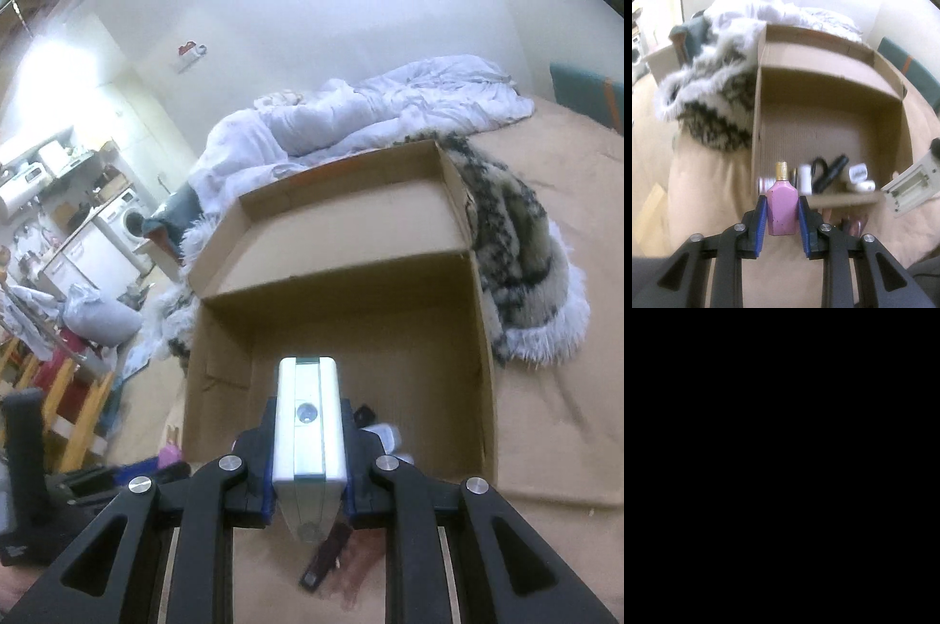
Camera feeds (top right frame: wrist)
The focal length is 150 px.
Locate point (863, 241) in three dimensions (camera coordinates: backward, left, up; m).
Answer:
(-0.061, -0.043, -0.047)

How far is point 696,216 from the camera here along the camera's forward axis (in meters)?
0.20

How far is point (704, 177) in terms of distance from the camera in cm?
24.2

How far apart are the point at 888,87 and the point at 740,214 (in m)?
0.41

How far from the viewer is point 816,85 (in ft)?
0.72

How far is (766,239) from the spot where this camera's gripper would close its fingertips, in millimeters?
129

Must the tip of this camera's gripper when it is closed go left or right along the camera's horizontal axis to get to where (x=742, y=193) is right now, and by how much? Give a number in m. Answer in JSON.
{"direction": "left", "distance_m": 0.072}

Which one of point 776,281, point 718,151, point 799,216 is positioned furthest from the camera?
point 718,151

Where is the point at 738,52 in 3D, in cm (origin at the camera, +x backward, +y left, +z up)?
(-22.2, 8.9, 19.8)

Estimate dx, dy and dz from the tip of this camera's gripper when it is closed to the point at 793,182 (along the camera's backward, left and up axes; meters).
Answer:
(-0.128, -0.018, -0.010)

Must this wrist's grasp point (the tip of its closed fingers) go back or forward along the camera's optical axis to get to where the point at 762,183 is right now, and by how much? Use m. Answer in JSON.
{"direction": "forward", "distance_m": 0.108}

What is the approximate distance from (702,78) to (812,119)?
25.9cm

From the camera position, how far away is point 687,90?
23.1 centimetres

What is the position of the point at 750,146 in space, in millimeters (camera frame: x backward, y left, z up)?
(-281, 71, 15)

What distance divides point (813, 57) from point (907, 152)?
0.873ft

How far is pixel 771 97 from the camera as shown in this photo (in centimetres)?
25.7

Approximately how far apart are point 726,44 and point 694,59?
0.14 meters

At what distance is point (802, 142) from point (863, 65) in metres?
0.28

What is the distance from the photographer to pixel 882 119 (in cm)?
28.8

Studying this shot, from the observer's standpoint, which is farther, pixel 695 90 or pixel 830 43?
pixel 830 43

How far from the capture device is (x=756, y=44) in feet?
0.73

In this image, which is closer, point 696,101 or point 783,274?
point 783,274

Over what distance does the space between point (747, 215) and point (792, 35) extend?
368 mm

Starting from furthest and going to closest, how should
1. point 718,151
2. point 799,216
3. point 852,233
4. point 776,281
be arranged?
point 718,151, point 852,233, point 776,281, point 799,216

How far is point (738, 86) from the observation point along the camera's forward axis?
0.775 ft

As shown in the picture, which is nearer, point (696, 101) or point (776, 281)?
point (776, 281)

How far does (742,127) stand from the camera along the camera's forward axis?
253 mm
